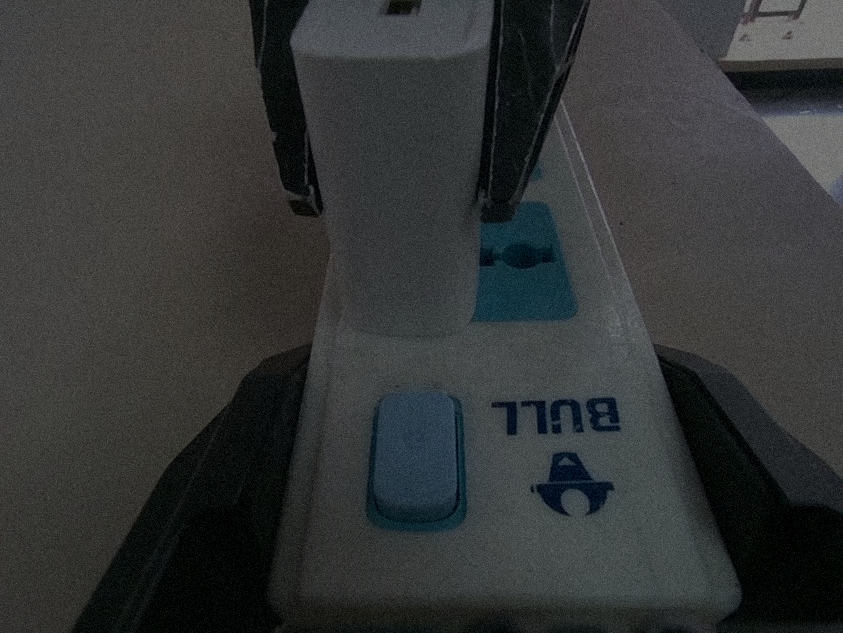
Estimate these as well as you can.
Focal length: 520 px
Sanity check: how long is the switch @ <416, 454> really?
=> 0.02 metres
